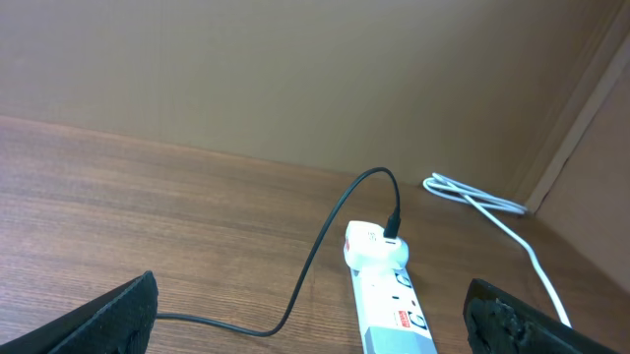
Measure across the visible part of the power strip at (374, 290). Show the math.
Actual size ≈ 6.5 cm
Endpoints: (354, 295), (411, 283)
Size in the image = √((411 - 354)² + (295 - 283)²) = 58 px
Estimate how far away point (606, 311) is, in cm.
40.9
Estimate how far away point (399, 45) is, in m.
0.536
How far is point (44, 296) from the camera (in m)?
0.274
